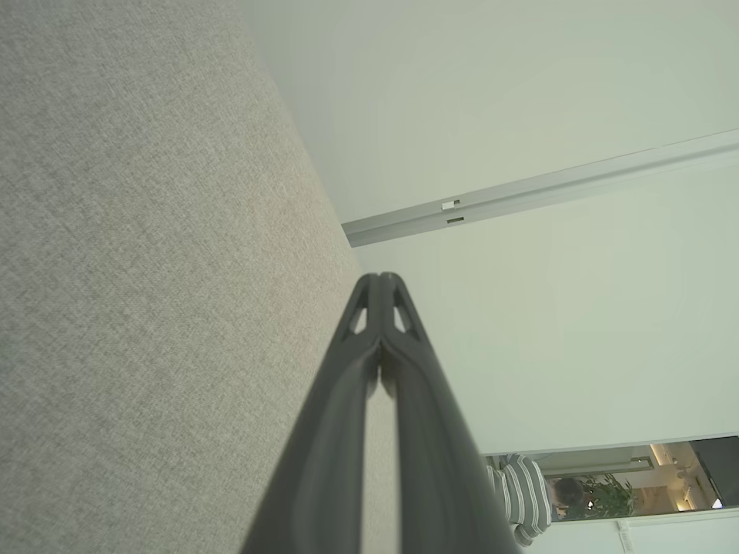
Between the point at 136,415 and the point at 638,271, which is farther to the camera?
the point at 638,271

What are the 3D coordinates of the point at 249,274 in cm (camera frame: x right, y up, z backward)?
(-7.9, 0.2, -24.5)

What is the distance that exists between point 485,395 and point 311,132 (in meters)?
0.883

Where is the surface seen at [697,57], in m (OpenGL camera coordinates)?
(0.490, 0.327, -0.526)

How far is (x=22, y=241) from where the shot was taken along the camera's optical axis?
5.03 inches

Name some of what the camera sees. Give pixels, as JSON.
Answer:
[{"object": "plant", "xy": [606, 496]}, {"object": "person", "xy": [519, 496]}]

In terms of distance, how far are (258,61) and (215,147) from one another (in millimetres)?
128

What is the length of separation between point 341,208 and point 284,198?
473 mm

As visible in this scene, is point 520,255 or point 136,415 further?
point 520,255

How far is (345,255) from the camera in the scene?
42.9 centimetres

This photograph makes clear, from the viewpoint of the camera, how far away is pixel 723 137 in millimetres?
584

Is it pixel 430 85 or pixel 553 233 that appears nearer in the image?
pixel 430 85

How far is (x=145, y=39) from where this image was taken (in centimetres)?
19.4

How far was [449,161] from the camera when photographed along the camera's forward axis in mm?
687

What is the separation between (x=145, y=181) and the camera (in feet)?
0.591

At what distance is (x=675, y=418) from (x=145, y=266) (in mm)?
1391

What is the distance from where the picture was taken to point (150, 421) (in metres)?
0.166

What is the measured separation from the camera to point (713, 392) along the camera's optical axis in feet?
3.210
